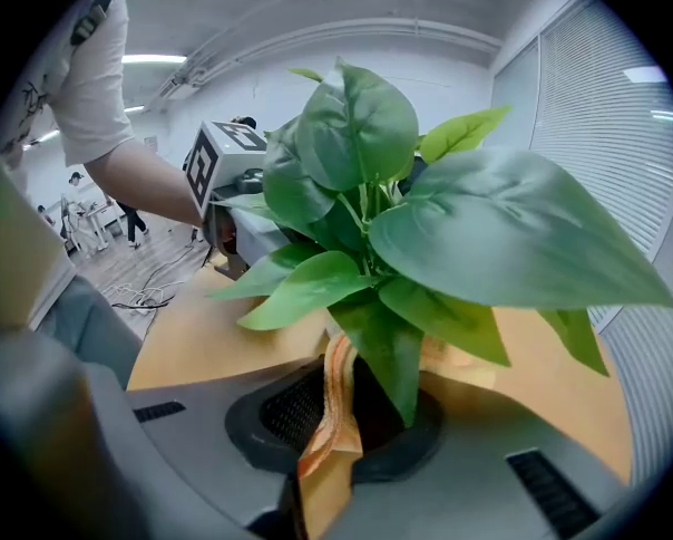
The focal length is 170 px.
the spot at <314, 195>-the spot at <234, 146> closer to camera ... the spot at <314, 195>
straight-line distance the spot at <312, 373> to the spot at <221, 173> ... 15.3 cm
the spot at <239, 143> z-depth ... 11.3 cm
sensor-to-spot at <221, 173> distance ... 10.5 cm
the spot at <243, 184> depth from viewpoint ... 12.1 cm
